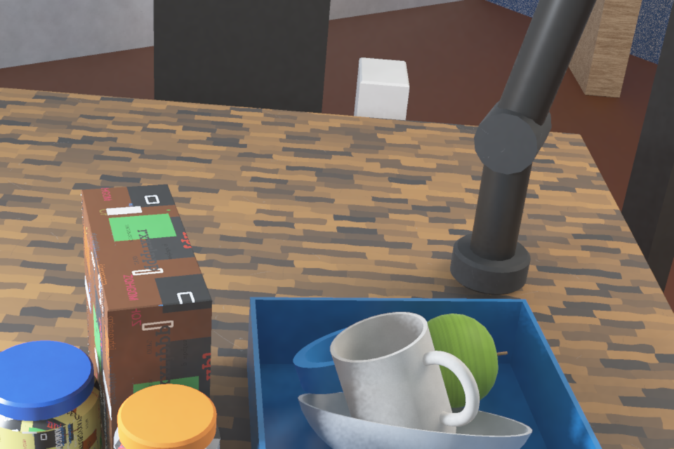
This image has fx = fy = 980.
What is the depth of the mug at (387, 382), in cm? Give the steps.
Actual span ≈ 9.4 cm
Edge pixels: (344, 396), (460, 360)
Span in the image = √((460 - 344)² + (396 - 360)²) = 121 px
Distance = focal length × actual span / span in the image = 980 × 9.4 / 121 = 76.1 cm
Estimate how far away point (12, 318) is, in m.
0.965
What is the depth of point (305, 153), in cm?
136.3
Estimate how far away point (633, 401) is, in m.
0.928
